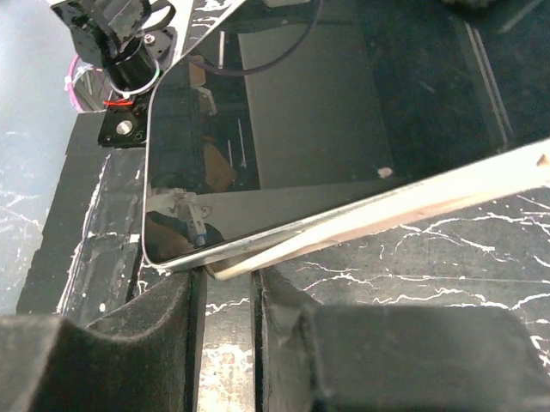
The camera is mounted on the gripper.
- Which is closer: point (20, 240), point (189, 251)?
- point (189, 251)
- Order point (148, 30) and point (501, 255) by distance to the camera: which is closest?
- point (501, 255)
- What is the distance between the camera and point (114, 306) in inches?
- 13.7 inches
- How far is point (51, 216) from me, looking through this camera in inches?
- 15.8 inches
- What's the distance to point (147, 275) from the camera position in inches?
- 14.1 inches
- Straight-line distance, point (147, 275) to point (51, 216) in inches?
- 5.7 inches
